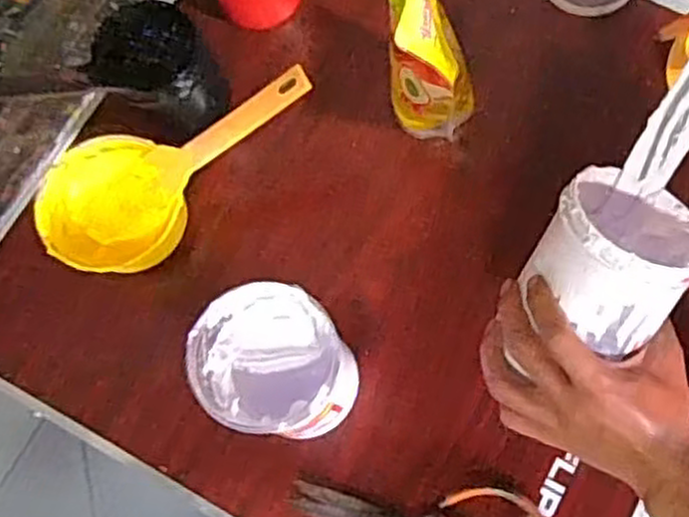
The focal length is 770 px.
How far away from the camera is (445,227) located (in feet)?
2.27

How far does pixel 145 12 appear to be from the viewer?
666mm

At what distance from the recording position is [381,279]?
682mm

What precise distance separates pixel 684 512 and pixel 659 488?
0.02m

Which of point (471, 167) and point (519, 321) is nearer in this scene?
point (519, 321)

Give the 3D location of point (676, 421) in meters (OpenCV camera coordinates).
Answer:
(0.208, 0.103, 0.463)

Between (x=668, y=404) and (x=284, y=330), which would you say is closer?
(x=668, y=404)

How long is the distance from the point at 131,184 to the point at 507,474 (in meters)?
0.39

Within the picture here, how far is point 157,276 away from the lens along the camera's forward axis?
0.69 metres

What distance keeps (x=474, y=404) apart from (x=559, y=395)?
6.51 inches

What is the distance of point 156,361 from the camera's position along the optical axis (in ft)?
2.16

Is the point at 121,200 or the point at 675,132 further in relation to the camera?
the point at 121,200

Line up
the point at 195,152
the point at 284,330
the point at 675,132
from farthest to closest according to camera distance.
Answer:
the point at 195,152 > the point at 284,330 > the point at 675,132

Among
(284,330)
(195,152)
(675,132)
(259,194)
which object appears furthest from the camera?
(259,194)

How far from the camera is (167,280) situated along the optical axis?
2.242ft

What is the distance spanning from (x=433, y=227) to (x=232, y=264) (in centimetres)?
18.0

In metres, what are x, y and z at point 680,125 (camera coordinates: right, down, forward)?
(0.207, -0.082, 0.450)

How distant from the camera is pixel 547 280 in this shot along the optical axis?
0.47 m

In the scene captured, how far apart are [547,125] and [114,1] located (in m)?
1.03

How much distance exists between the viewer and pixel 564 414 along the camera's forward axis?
1.565ft

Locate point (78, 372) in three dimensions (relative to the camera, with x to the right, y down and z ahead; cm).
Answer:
(-21.6, 9.3, 66.6)

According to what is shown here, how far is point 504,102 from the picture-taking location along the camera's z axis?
0.70 metres

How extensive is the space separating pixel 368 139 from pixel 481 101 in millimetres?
111
